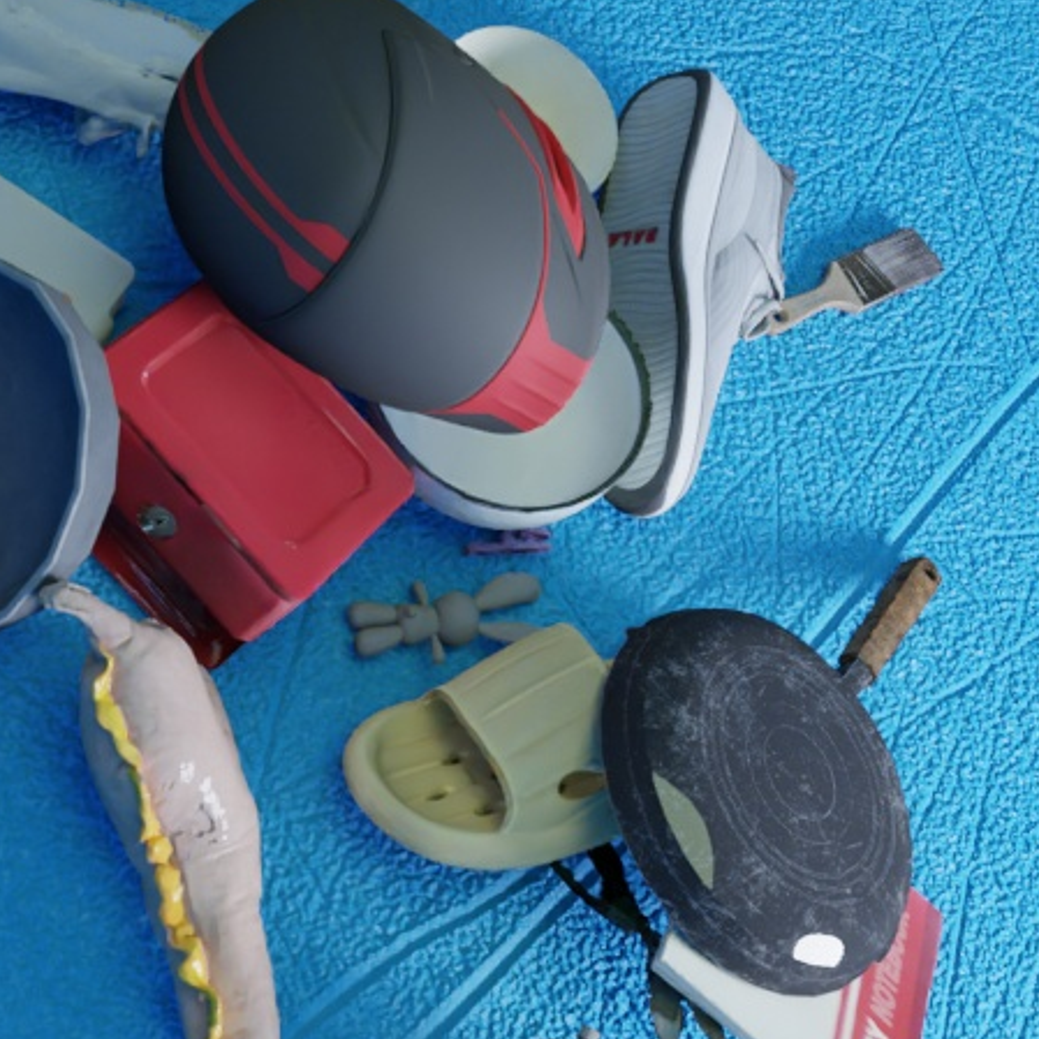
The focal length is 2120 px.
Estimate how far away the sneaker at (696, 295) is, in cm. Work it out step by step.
Opposite edges: (674, 72), (674, 504)
Actual size across the view ≈ 24.8 cm
Apparent size = 504 - 72 = 432 px
Distance = focal length · actual size / apparent size = 2120 · 24.8 / 432 = 121.7 cm
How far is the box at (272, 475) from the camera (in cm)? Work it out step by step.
Opposite edges: (107, 346), (335, 572)
Actual size across the view ≈ 15.8 cm
Apparent size = √((335 - 107)² + (572 - 346)²) = 321 px
Distance = focal length · actual size / apparent size = 2120 · 15.8 / 321 = 104.3 cm
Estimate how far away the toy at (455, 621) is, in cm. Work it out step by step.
Opposite edges: (345, 619), (540, 596)
Actual size across the view ≈ 10.2 cm
Apparent size = √((540 - 345)² + (619 - 596)²) = 196 px
Distance = focal length · actual size / apparent size = 2120 · 10.2 / 196 = 110.3 cm
